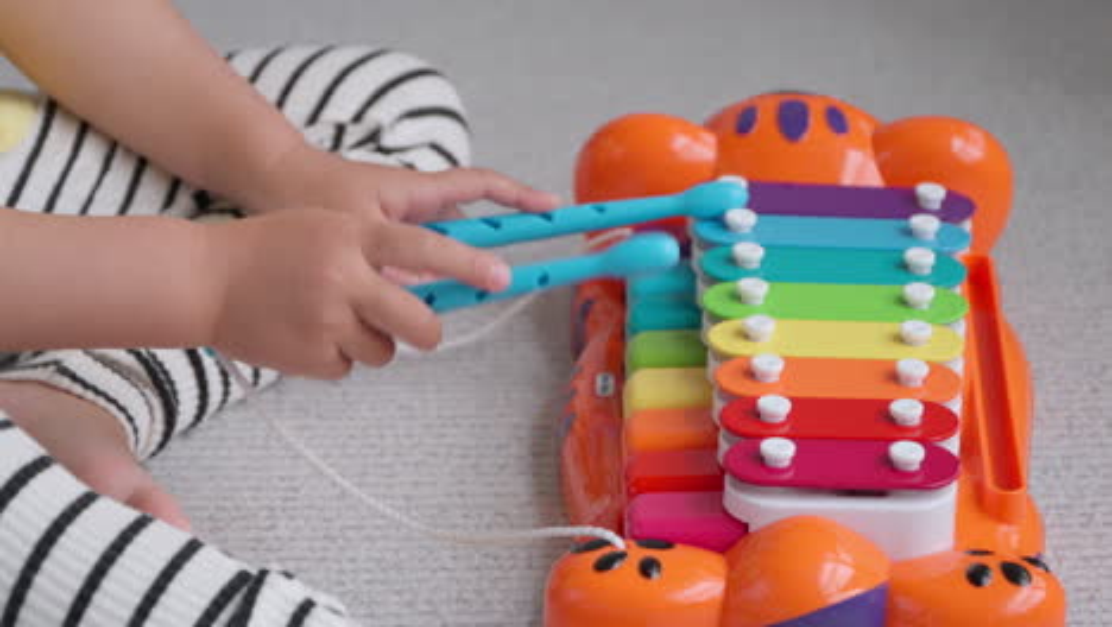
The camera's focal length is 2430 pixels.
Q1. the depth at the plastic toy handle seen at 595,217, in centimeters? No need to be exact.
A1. 91 cm

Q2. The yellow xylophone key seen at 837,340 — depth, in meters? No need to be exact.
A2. 0.88 m

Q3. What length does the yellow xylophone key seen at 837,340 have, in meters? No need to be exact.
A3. 0.09 m

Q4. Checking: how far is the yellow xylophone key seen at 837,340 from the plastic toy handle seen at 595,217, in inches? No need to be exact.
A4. 4 in

